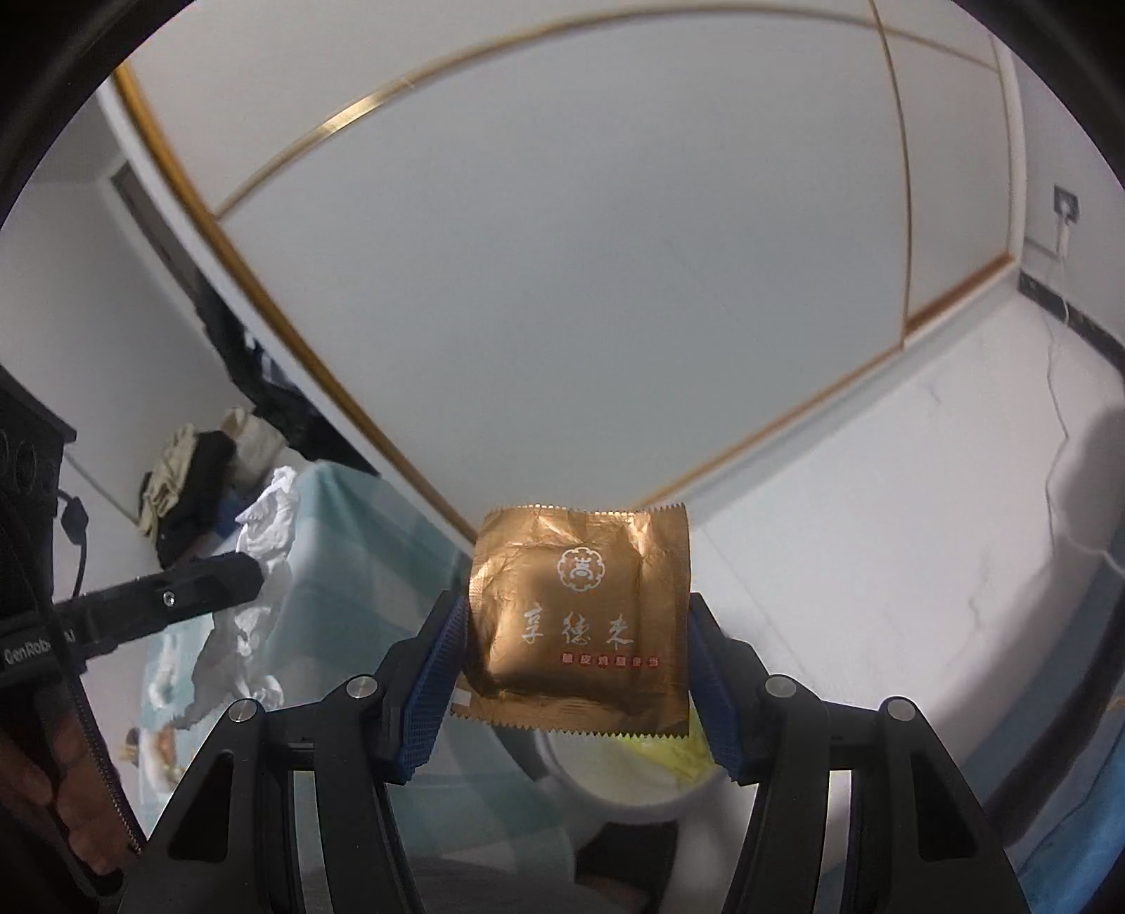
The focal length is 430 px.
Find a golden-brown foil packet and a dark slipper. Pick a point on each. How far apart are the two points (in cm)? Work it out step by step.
Golden-brown foil packet: pixel (576, 597), depth: about 11.3 cm
Dark slipper: pixel (634, 855), depth: about 37.1 cm
Gap across the image: about 41.0 cm
Depth gap = 37.1 - 11.3 = 25.8 cm
Straight-line distance = sqrt(gap across the image^2 + depth gap^2) = sqrt(41.0^2 + 25.8^2) = 48.4 cm
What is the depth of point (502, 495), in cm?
49.3
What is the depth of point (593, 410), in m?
0.461
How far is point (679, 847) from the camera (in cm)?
39.8
